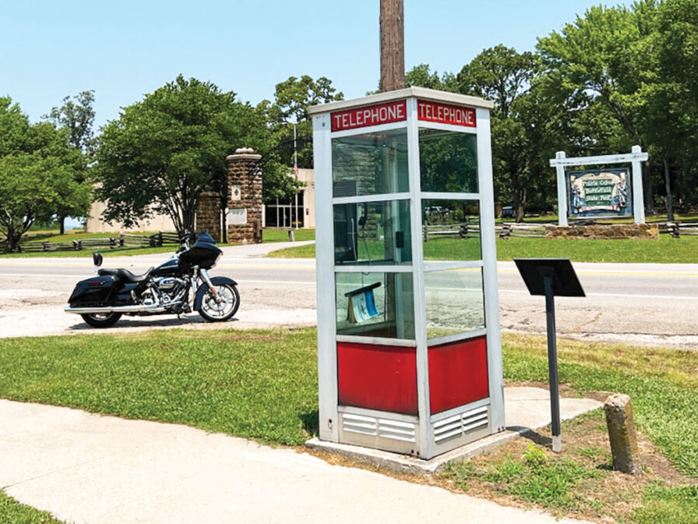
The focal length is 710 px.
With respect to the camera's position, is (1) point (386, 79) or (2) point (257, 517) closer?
(2) point (257, 517)

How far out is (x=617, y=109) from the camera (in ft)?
181

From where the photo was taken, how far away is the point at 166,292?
11.9 meters

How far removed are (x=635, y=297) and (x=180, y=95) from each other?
102 feet

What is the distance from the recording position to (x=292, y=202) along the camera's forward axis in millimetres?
64721

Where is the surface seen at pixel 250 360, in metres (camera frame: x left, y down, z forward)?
(1.14, 1.15, 8.30)

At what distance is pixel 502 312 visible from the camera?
40.3 ft

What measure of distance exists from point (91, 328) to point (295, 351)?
4.84 m

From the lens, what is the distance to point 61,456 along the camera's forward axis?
5.18 metres

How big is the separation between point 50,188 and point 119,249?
6915 millimetres

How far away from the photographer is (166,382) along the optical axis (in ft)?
24.0

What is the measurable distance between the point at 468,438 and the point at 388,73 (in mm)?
4674

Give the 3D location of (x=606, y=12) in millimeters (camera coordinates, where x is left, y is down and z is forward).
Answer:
(-20991, -20321, 57806)

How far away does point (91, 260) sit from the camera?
30.8 m

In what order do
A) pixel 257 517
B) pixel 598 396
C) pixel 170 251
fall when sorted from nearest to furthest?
pixel 257 517
pixel 598 396
pixel 170 251

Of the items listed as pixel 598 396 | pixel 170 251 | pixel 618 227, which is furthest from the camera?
pixel 170 251

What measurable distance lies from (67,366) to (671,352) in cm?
710

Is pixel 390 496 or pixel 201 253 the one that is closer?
pixel 390 496

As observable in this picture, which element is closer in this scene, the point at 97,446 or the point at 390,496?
the point at 390,496

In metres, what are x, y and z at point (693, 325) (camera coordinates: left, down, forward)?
(-4.96, 0.92, 10.20)

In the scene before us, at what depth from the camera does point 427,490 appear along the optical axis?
4212 millimetres

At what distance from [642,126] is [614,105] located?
9.31m

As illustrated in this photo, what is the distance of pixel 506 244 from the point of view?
28.7 metres
